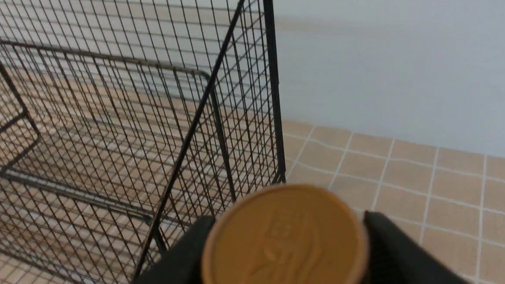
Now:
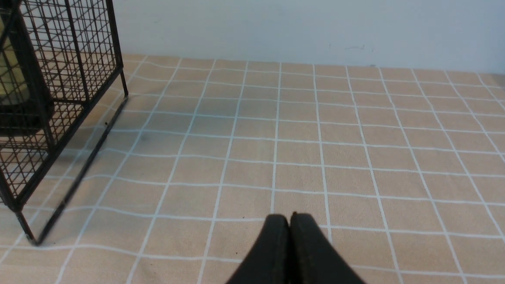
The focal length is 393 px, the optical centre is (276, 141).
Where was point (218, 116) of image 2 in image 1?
hidden
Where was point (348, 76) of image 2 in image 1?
out of view
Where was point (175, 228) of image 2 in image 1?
out of view
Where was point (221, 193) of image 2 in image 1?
out of view
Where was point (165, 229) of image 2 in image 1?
out of view
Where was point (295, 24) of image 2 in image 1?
out of view
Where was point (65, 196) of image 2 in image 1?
out of view
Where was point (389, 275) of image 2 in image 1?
out of view
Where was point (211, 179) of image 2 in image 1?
out of view
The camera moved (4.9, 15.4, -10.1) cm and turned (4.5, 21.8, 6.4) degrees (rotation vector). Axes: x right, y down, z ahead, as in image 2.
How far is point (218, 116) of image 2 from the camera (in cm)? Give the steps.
Same point in image 1: hidden, so can't triangulate
Depth by eye ≈ 46.7 cm
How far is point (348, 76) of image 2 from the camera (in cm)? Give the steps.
Same point in image 1: out of view, so can't triangulate
Depth by eye ≈ 54.9 cm
